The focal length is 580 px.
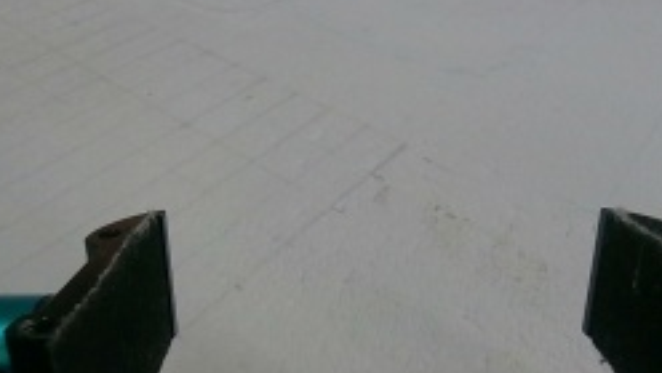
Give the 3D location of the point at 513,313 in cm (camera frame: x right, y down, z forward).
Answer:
(5.5, 3.8, 17.3)

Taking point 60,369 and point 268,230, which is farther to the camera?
point 268,230

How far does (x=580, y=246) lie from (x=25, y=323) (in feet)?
0.580

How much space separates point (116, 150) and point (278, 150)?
0.064 metres

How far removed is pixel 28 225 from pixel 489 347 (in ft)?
0.510

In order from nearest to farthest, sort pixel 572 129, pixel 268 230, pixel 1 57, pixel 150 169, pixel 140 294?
1. pixel 140 294
2. pixel 268 230
3. pixel 150 169
4. pixel 572 129
5. pixel 1 57

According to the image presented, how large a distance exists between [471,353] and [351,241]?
5.4 cm

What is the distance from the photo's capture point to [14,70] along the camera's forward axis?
273 mm

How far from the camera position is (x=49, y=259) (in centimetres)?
18.3

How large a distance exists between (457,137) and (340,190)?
60 mm

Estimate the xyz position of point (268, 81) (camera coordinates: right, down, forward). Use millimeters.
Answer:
(-29, -48, 270)

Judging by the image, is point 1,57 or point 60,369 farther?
point 1,57

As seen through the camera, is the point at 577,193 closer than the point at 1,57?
Yes

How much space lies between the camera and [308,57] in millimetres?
288

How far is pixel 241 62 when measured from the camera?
0.284 meters

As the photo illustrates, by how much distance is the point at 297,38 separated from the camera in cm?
30.3

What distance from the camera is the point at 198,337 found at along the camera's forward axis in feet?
0.534

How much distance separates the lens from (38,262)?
18.2 cm

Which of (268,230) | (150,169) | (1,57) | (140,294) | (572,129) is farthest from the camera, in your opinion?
(1,57)

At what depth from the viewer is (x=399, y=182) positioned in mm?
218

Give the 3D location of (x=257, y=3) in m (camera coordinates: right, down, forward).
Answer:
(-0.042, -0.103, 0.335)

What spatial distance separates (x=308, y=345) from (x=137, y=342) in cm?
8.4

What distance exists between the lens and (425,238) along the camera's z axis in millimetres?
196
